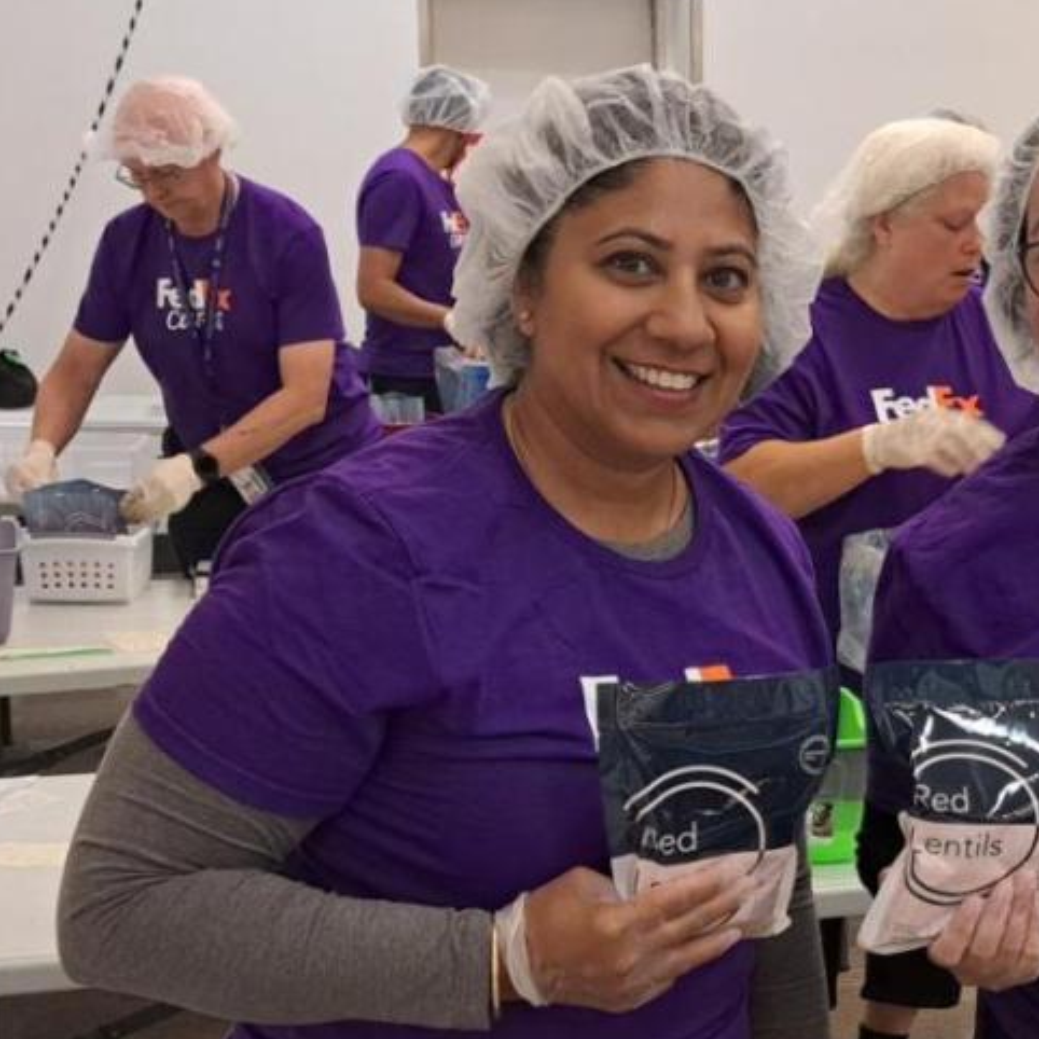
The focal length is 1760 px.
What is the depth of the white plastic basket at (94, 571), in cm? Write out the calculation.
Opposite edges: (20, 569), (152, 565)
Real size ~ 24.9 cm
Apparent size = sqrt((152 - 20)**2 + (569 - 565)**2) = 132 px
Depth = focal length * real size / apparent size = 1760 * 24.9 / 132 = 332.0 cm
